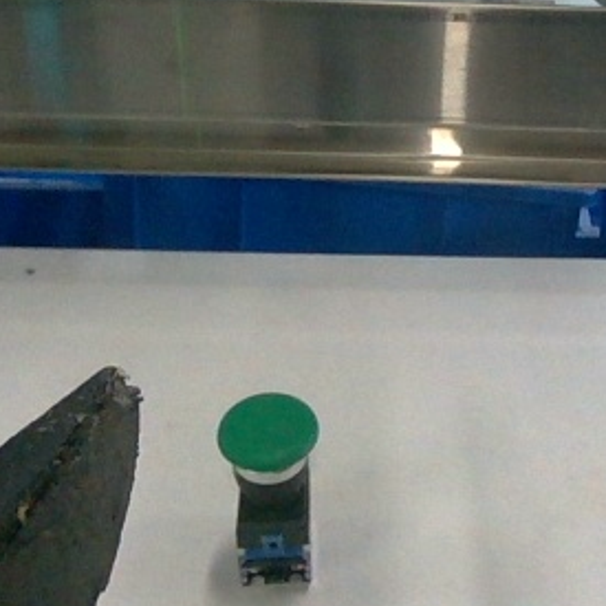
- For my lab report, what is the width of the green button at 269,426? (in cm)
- 3.7 centimetres.
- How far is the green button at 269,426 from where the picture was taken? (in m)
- 0.335 metres.
